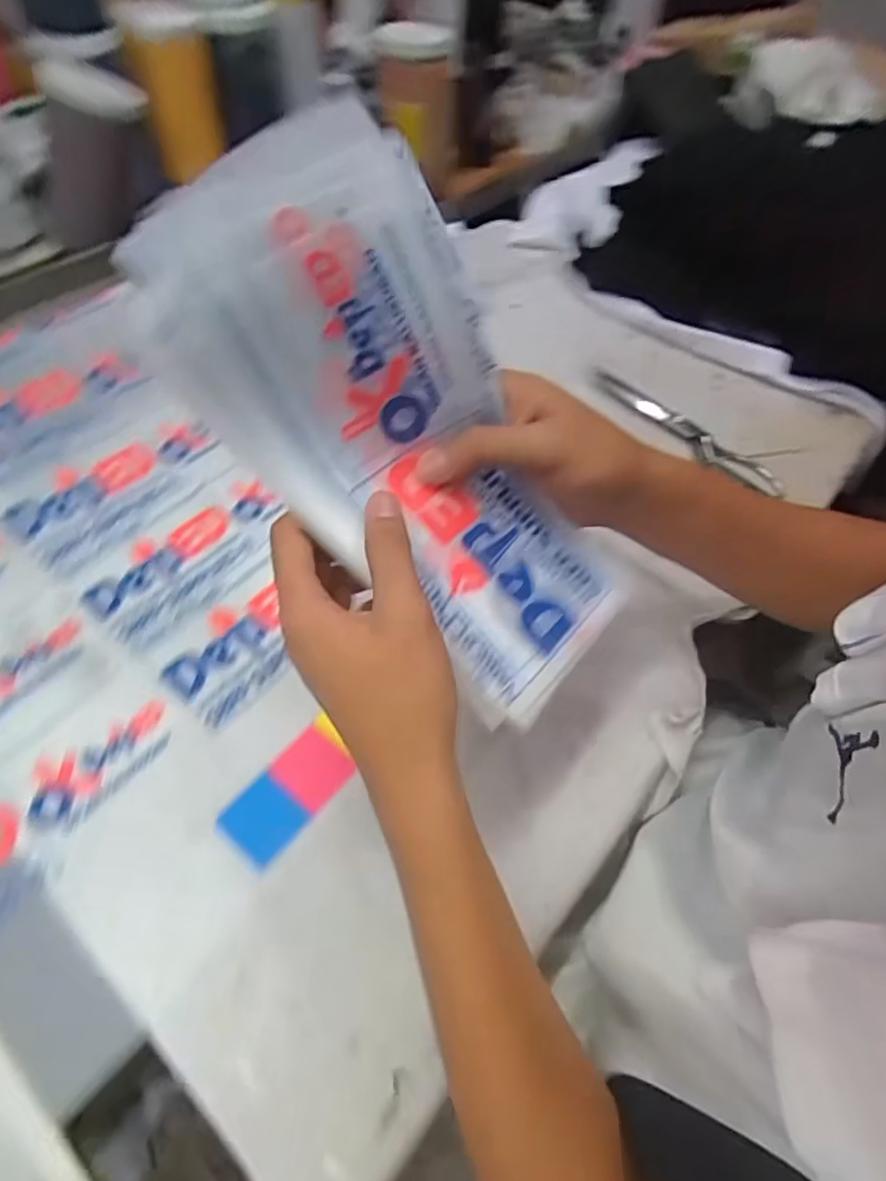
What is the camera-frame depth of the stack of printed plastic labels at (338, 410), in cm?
28.8
